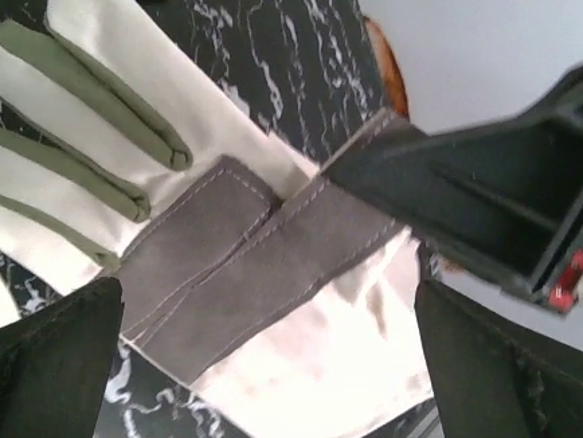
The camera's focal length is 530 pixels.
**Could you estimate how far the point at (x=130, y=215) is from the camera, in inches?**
8.7 inches.

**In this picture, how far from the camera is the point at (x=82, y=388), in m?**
0.118 meters.

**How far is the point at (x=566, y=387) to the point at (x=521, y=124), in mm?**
133 millimeters.

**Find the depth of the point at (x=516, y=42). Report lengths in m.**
0.607 meters.

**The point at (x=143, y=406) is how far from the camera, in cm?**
33.1 centimeters.

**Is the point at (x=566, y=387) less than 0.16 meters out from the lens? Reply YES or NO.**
YES.

